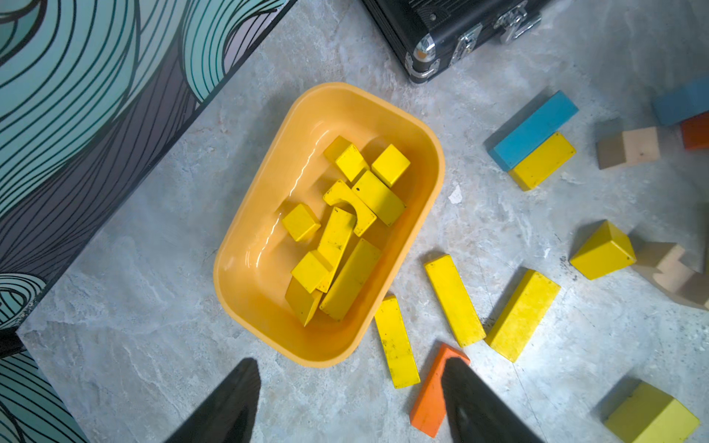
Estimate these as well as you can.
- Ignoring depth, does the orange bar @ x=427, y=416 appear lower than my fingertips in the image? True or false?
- true
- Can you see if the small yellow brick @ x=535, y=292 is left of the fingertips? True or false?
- false
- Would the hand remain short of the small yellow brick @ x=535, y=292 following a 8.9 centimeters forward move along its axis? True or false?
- true
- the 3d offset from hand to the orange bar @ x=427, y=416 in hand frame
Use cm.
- right by 8.3 centimeters, then down by 20.7 centimeters, then forward by 9.0 centimeters
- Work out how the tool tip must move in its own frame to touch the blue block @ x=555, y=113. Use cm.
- right by 21.9 centimeters, then up by 6.8 centimeters, then forward by 22.5 centimeters
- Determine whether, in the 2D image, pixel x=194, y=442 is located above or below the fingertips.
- below
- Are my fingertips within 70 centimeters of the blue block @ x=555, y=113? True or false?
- true
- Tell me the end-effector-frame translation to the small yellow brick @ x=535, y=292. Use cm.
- right by 19.4 centimeters, then down by 9.0 centimeters, then forward by 14.0 centimeters
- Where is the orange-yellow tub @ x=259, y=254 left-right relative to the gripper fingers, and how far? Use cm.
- left by 11.1 centimeters
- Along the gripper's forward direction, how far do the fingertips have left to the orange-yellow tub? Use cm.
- approx. 19.4 centimeters
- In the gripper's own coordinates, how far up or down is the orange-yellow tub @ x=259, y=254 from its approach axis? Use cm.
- down by 8.0 centimeters
